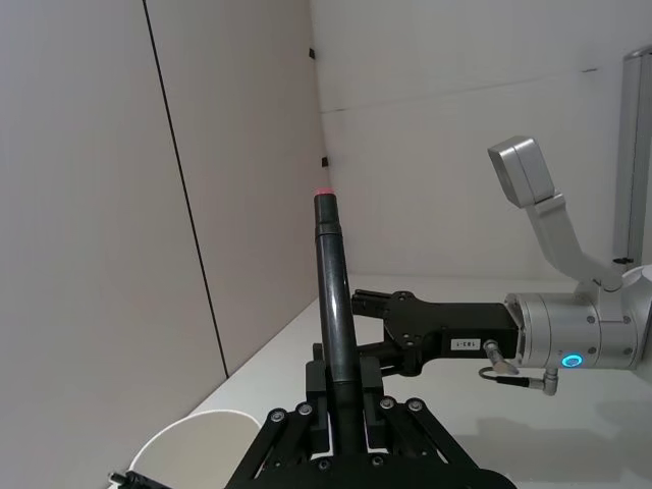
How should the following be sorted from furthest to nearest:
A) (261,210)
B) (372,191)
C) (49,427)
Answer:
1. (372,191)
2. (261,210)
3. (49,427)

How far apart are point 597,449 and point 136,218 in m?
0.510

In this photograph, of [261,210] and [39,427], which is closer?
[39,427]

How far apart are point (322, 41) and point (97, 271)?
59.3cm

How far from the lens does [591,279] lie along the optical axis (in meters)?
0.292

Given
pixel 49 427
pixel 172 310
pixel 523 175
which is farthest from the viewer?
pixel 172 310

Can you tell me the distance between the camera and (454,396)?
0.470 m

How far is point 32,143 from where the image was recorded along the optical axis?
0.330 metres

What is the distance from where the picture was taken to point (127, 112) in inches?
16.21

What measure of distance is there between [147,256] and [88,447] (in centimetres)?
19.1

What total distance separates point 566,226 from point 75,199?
408 millimetres

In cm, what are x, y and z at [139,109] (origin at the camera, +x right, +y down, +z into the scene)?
(-20.0, -13.7, 42.3)

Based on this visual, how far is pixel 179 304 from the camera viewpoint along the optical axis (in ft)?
1.575

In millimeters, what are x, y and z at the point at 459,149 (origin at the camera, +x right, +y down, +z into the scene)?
(237, -160, 719)

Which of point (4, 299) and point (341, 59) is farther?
point (341, 59)

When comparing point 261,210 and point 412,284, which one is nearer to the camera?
point 261,210

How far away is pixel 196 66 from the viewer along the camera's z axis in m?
0.495

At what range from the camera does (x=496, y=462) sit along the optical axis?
37.3cm

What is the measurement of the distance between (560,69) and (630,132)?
0.468 feet

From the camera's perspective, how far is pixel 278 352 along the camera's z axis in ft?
2.028

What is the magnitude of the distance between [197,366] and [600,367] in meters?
0.430

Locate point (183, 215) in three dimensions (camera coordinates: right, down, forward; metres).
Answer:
(-0.174, -0.028, 0.483)

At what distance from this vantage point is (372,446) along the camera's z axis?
0.147 metres
